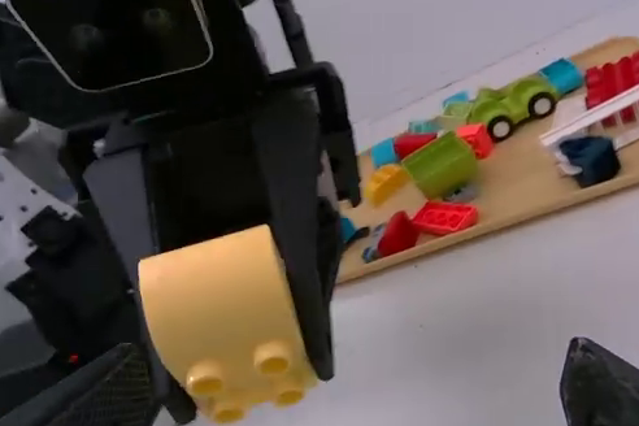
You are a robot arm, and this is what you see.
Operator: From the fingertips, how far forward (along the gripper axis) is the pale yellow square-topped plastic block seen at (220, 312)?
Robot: Approx. 2.3 cm.
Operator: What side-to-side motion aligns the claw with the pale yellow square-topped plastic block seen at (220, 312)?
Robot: About 3.1 cm left, I think.
